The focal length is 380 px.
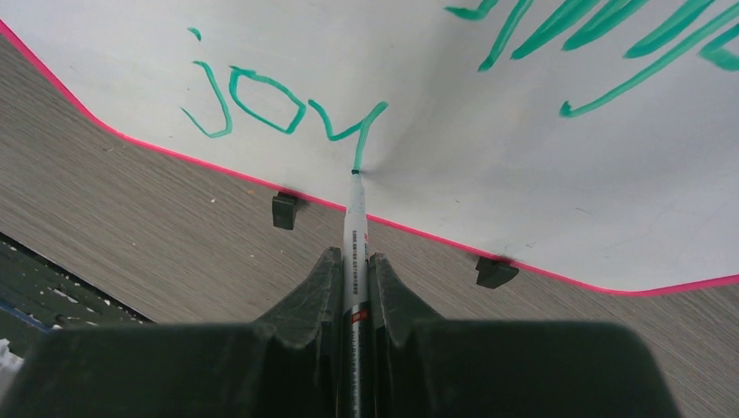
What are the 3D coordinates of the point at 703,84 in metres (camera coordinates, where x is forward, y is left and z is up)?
(0.091, -0.083, 0.031)

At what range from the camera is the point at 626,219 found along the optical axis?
6.07 inches

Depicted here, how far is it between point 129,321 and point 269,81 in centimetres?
27.9

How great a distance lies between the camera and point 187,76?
6.05 inches

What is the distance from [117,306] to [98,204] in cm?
9.2

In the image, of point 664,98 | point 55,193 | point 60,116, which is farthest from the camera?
point 55,193

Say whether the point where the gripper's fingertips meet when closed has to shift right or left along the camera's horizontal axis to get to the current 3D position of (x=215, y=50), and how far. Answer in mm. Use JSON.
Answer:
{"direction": "left", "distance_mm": 50}

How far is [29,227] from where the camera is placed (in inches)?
11.41

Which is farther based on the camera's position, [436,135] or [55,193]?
[55,193]

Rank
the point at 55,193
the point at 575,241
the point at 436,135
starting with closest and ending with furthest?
the point at 436,135
the point at 575,241
the point at 55,193

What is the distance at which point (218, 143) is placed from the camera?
202 mm

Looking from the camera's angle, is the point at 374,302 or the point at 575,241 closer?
the point at 374,302

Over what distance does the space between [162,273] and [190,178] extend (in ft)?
0.282

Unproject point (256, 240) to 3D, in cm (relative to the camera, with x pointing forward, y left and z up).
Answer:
(28.1, 8.1, -2.0)

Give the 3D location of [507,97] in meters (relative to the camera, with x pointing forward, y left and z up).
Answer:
(0.114, -0.043, 0.035)

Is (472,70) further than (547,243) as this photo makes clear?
No

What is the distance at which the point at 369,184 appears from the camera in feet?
0.637

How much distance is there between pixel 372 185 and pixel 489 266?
0.101 meters

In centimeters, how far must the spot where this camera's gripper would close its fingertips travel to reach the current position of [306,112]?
6.2

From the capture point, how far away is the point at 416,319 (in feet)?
0.272

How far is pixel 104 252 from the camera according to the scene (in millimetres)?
294

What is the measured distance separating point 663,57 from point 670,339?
290mm

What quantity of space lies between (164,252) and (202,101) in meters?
0.167

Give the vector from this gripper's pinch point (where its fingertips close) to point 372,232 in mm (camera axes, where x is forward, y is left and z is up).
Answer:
(122, -8, 4)

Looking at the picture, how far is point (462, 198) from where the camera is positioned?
0.178 meters

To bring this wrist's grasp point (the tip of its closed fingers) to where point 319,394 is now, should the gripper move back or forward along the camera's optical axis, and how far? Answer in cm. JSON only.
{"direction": "back", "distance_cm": 7.8}

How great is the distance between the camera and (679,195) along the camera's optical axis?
131mm
